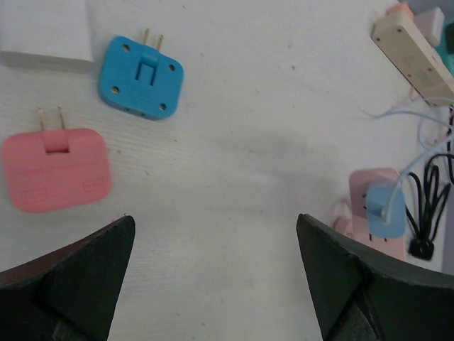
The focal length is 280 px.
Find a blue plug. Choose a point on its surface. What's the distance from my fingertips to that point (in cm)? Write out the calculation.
Where the fingertips would meet: at (216, 218), depth ≈ 14.8 cm
Blue plug: at (140, 81), depth ≈ 22.6 cm
Forward = object depth − fingertip depth = 22.6 − 14.8 = 7.8 cm
Right of the fingertips ≈ -6.6 cm
Down from the fingertips ≈ -9.9 cm
Distance = √(forward² + right² + down²) = √(7.8² + (-6.6)² + (-9.9)²) = 14.2 cm
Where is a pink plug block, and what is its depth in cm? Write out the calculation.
Location: (55, 170)
Edges: (50, 130), (62, 208)
Span in pixels = √((62 − 50)² + (208 − 130)²) = 79 px
True span ≈ 5.6 cm
Depth = focal length × true span ÷ span in pixels = 280 × 5.6 ÷ 79 = 19.8 cm
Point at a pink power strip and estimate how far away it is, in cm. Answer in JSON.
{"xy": [394, 249], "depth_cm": 23.7}
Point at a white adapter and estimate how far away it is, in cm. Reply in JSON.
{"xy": [45, 33], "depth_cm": 17.7}
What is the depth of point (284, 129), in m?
0.338
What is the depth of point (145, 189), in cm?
24.6
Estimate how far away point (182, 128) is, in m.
0.264
